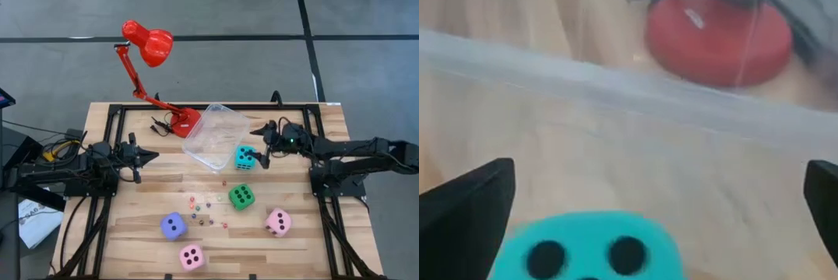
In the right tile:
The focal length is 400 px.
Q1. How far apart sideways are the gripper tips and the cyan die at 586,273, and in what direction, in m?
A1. 0.025 meters to the left

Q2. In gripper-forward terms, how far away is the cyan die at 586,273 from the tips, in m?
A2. 0.027 meters

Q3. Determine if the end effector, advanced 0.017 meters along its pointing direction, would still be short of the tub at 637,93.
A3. yes

